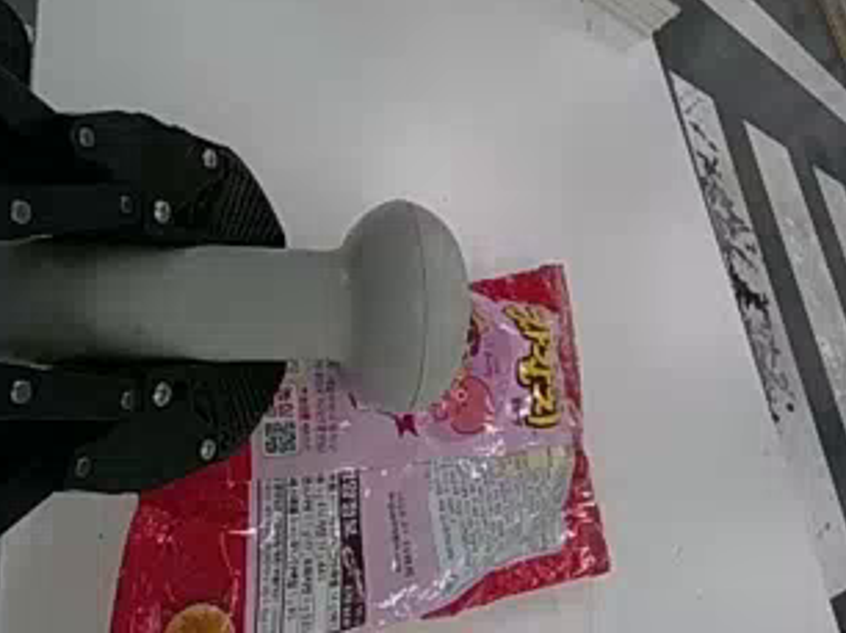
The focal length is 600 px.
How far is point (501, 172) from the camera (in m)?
0.444
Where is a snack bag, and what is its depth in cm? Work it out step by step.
Pixel: (385, 515)
Endpoints: (132, 522), (578, 423)
Span in the image = sqrt((578 - 132)^2 + (522 - 423)^2) = 457 px
Real span: about 20.9 cm
Distance from the camera = focal length * real span / span in the image = 600 * 20.9 / 457 = 27.4 cm
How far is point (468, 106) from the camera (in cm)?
44.5
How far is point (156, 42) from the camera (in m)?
0.299
